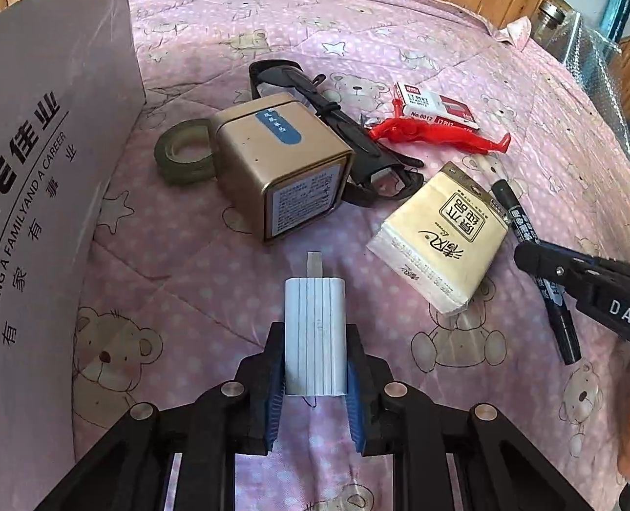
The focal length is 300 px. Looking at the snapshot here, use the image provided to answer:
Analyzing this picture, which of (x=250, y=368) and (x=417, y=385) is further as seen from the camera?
(x=417, y=385)

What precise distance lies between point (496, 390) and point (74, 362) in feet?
0.691

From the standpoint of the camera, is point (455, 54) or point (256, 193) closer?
point (256, 193)

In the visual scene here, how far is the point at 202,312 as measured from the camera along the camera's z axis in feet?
0.408

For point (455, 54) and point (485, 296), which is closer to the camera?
point (485, 296)

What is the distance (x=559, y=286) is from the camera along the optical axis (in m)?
0.145

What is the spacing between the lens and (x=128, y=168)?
6.04 inches

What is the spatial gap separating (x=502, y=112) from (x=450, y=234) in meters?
0.248

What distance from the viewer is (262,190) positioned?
0.353ft

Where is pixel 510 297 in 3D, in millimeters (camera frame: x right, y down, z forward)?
(117, 25, 151)

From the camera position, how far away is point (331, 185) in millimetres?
136

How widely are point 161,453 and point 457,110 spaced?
0.281m

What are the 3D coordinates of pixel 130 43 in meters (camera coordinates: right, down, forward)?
(-0.121, -0.140, 0.131)

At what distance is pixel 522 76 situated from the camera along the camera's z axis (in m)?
0.368

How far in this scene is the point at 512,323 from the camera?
0.144 metres

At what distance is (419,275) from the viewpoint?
0.133m

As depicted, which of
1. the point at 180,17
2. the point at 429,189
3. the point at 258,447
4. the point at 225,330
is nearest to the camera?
the point at 258,447

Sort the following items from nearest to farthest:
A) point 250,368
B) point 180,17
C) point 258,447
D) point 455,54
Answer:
point 258,447, point 250,368, point 180,17, point 455,54

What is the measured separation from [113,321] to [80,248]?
0.041m

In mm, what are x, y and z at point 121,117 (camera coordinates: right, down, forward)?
(-123, -88, 147)

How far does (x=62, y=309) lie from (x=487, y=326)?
0.212 m

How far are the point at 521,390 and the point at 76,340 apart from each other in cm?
23.2

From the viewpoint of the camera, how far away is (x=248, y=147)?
11.2cm
